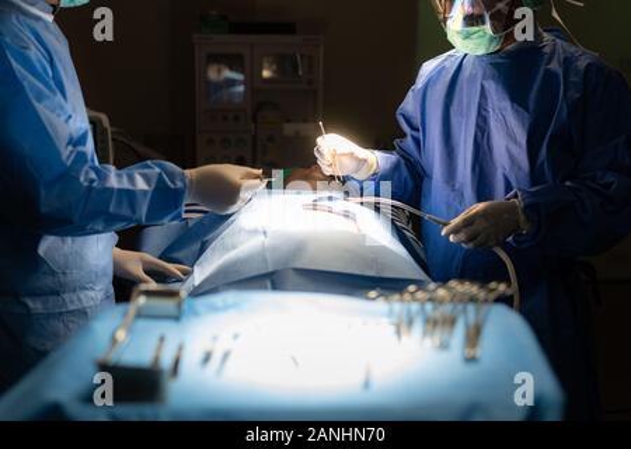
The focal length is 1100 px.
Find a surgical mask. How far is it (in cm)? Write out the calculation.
Location: (474, 39)
Opposite edges: (448, 35), (501, 44)
Size in pixels = sqrt((501 - 448)**2 + (44 - 35)**2) = 54 px
Actual size ~ 13.5 cm
Distance from the camera = focal length * actual size / size in pixels = 1100 * 13.5 / 54 = 275.0 cm
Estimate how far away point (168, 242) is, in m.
3.070
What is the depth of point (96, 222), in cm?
231.4
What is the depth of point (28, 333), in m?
2.443
